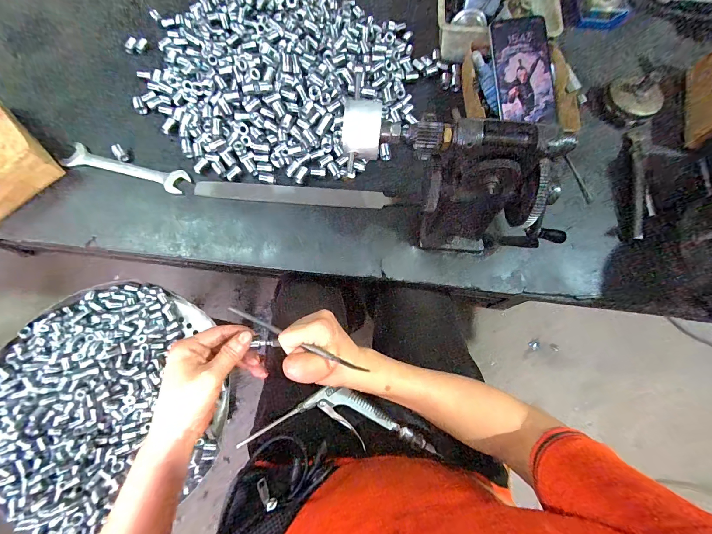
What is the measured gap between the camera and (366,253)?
1.341 ft

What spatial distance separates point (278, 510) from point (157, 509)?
0.132 meters

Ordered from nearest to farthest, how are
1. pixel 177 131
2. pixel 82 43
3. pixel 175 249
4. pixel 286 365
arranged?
pixel 286 365 → pixel 175 249 → pixel 177 131 → pixel 82 43

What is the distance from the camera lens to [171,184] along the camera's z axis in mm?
424

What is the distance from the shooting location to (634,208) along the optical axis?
0.428m

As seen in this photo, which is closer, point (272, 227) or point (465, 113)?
point (272, 227)

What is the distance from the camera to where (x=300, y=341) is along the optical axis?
333 millimetres

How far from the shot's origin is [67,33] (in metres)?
0.495

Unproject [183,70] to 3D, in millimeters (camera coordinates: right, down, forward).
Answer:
(-243, -278, 450)

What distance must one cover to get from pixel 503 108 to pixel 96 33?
24.53 inches

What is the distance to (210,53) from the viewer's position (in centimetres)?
45.5

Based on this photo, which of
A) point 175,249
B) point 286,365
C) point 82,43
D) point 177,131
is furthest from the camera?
point 82,43

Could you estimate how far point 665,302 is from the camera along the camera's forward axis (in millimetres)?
467

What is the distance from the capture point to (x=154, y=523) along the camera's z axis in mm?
273

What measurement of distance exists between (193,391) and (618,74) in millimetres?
685

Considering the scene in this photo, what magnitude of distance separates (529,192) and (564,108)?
228 millimetres

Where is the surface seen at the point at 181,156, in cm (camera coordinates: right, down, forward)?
(-23.8, -15.0, 43.6)

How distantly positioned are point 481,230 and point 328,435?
0.346 metres

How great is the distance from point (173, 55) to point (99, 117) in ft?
0.452

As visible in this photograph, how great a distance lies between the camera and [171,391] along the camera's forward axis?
294mm

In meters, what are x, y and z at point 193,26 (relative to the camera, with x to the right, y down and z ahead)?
(-0.248, -0.369, 0.488)

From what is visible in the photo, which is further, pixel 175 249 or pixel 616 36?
pixel 616 36
